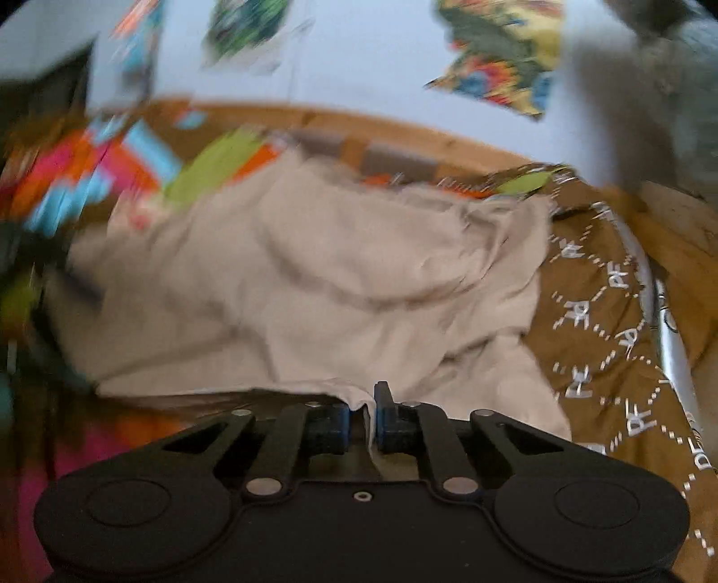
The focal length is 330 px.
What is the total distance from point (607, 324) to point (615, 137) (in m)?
0.464

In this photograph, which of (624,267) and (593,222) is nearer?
(624,267)

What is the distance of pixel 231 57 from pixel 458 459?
0.911 metres

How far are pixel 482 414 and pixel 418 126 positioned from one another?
0.570m

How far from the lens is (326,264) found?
13.59 inches

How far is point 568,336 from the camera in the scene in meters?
0.274

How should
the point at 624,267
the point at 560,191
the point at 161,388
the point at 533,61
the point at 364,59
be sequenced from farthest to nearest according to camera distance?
the point at 364,59, the point at 533,61, the point at 560,191, the point at 624,267, the point at 161,388

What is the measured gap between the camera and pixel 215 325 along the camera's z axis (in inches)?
11.54

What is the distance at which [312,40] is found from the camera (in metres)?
0.544

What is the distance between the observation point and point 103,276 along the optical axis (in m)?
0.279

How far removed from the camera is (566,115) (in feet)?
1.551

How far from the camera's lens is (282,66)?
1.933ft

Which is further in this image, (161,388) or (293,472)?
(161,388)

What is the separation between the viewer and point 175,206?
46.0 centimetres

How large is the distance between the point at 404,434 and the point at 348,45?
0.737 m

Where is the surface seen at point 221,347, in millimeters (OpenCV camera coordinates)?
(-123, 31, 268)

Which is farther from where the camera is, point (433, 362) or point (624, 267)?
point (624, 267)

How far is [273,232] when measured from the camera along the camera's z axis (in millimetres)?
369

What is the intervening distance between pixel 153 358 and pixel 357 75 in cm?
63.9

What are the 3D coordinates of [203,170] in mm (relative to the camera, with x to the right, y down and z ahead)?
(-281, -246, 500)

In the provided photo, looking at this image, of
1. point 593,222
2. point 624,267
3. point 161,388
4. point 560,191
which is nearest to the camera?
point 161,388

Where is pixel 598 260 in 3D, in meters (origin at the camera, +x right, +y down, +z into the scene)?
(0.268, -0.058, 0.314)

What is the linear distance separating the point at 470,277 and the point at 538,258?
77mm
